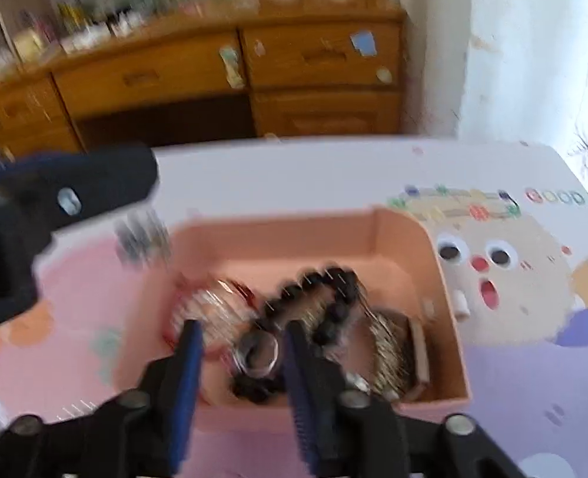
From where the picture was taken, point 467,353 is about 0.203 meters away.
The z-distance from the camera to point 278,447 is 0.173 meters.
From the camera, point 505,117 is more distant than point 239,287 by 0.155 meters.
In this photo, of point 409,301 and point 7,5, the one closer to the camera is point 409,301.
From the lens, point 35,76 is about 0.671 meters away.
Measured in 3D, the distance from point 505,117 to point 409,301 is 0.326 meters.
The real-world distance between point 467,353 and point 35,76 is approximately 1.015 meters.
